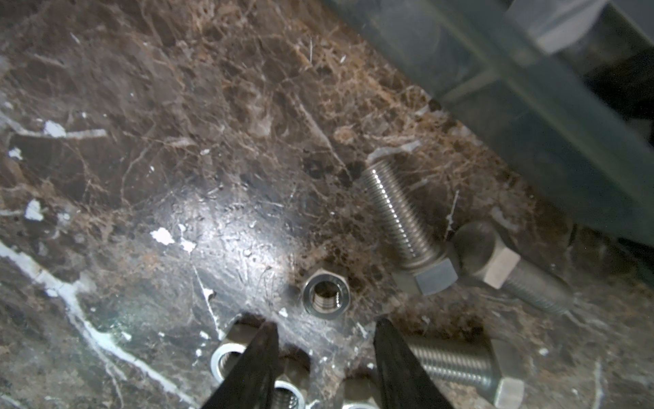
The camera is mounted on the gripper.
point (517, 109)/point (335, 154) closer to camera = Point (517, 109)
real distance point (435, 125) to point (346, 278) = 7.2 cm
point (129, 59) camera depth = 9.7 cm
distance from point (175, 33) to point (265, 95) = 4.3 cm
camera depth of point (265, 95) = 9.8 cm
camera range to point (435, 125) = 9.8 cm
point (175, 33) observed depth = 9.5 cm
